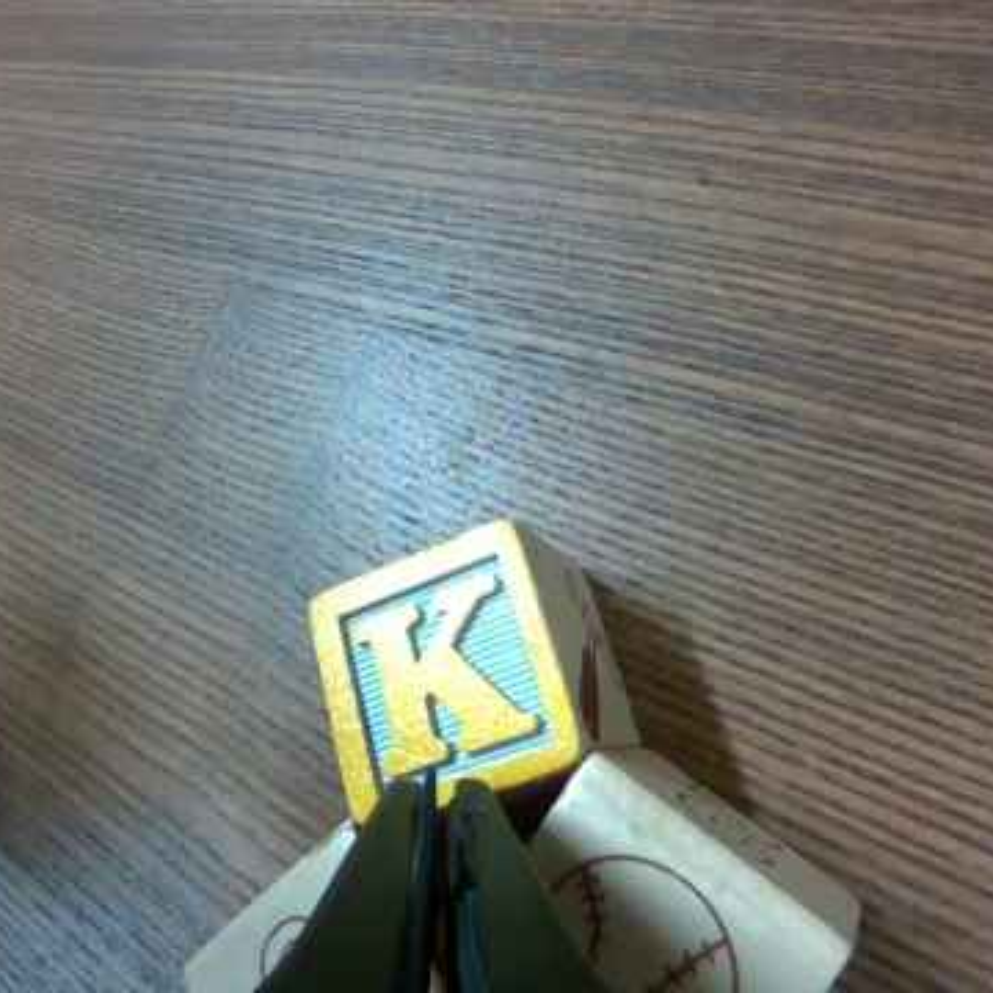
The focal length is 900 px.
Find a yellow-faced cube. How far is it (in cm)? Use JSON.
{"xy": [470, 679], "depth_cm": 10.3}
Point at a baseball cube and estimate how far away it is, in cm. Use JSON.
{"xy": [268, 919], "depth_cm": 10.6}
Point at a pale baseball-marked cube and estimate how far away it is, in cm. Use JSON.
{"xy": [699, 908], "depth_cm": 8.7}
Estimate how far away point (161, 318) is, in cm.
18.4
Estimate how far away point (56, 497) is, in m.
0.183
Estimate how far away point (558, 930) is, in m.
0.062
